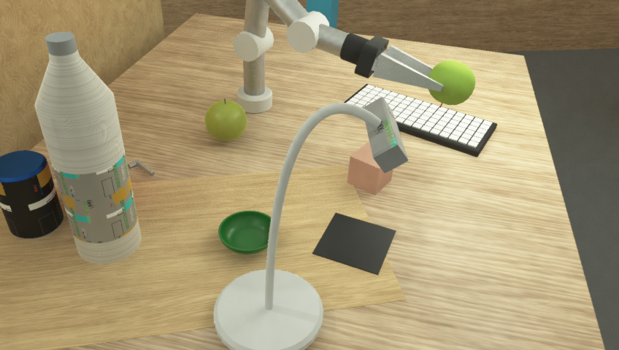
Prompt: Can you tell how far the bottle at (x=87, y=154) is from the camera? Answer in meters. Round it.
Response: 0.62

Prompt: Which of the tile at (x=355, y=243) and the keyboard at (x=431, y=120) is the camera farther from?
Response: keyboard

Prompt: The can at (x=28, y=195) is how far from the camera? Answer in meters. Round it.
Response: 0.71

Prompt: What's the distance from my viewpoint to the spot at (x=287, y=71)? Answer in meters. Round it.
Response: 1.25

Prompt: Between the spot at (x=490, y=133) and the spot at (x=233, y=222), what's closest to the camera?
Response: spot at (x=233, y=222)

